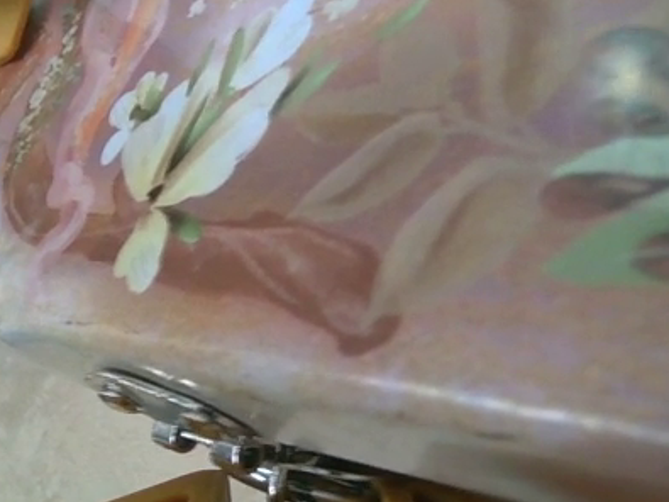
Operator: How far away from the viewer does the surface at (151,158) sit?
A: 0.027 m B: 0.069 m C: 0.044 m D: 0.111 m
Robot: B
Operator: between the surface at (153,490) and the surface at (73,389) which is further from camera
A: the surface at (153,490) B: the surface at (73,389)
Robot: B
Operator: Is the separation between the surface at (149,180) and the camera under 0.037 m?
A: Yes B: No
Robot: B
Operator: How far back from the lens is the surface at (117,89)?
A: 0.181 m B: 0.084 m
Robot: B
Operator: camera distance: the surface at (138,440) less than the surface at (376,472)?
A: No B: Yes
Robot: A
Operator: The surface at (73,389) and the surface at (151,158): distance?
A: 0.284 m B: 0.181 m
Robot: B
